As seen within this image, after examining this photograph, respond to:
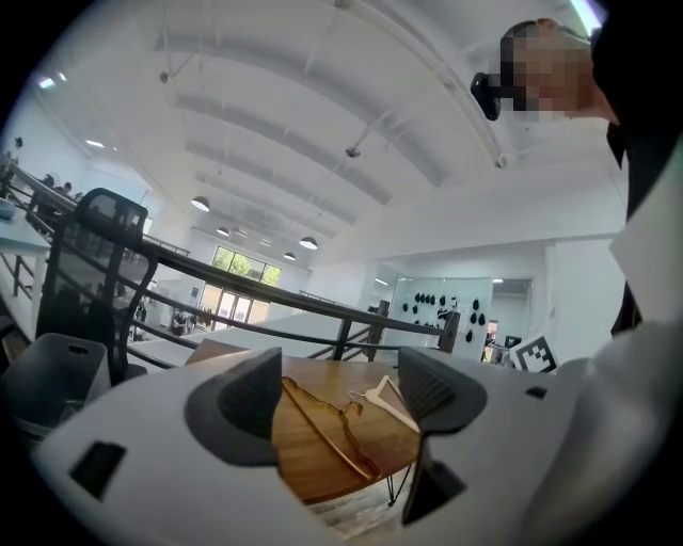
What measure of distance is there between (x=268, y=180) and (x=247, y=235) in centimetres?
269.1

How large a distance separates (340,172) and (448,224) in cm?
244.0

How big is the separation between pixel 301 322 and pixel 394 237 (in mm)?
2487

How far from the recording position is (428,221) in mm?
2614

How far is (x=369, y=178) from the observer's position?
3286mm

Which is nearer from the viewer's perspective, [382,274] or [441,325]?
[441,325]

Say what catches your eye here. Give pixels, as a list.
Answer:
- wire hanger [319,433]

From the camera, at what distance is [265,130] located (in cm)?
235.8

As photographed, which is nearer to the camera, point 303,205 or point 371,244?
point 371,244

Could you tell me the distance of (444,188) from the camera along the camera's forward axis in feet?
8.070

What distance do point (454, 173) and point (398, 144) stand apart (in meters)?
1.171

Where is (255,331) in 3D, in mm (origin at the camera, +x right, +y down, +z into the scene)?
(-453, 316, 753)

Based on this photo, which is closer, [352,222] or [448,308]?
[448,308]

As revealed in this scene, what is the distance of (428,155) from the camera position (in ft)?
7.195

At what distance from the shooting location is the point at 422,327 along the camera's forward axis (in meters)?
1.404

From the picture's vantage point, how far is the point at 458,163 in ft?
6.750

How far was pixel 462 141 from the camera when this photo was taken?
5.371 ft

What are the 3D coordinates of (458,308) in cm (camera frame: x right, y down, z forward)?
(282.5, 92.6, 337.1)
